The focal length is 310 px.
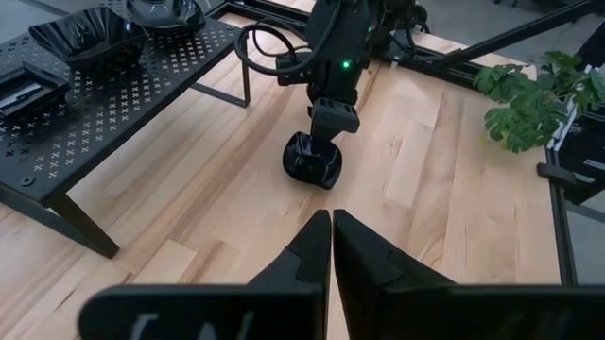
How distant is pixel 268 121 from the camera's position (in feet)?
1.681

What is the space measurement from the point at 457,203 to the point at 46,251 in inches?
20.82

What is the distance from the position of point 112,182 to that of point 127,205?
0.148 ft

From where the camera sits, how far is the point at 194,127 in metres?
0.486

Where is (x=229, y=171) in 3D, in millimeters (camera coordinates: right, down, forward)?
(-109, -2, 440)

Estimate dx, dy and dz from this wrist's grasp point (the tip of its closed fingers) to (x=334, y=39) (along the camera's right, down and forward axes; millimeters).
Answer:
(22, -165, 224)

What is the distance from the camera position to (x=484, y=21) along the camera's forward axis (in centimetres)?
284.9

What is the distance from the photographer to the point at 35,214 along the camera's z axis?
367mm

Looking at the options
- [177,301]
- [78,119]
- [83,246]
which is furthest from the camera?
[83,246]

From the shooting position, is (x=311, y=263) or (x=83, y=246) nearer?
(x=311, y=263)

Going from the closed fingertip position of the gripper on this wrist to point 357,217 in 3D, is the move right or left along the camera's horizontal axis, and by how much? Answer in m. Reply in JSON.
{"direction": "right", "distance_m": 0.062}

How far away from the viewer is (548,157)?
0.534 m

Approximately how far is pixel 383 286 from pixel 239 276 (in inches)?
12.59

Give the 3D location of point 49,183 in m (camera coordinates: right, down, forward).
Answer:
(-0.206, 0.009, 0.244)

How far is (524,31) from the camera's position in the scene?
1.738 ft

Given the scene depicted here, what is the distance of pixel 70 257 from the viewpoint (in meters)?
0.340

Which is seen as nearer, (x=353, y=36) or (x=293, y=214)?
(x=353, y=36)

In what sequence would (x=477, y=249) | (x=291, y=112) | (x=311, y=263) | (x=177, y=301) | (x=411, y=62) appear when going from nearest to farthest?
(x=177, y=301), (x=311, y=263), (x=477, y=249), (x=291, y=112), (x=411, y=62)

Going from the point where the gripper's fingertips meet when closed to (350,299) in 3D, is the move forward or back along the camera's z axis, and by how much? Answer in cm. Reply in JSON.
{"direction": "back", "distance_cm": 2.8}

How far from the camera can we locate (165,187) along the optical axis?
412 millimetres

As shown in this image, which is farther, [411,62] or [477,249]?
[411,62]

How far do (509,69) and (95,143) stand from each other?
24.28 inches

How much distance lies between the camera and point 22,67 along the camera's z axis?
30.3 centimetres

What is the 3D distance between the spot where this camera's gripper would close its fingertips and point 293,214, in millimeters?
301

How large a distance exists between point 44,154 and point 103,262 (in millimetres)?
142

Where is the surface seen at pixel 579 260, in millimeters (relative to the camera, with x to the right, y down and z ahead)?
(385, 123, 426)

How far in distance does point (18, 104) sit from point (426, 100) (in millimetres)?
598
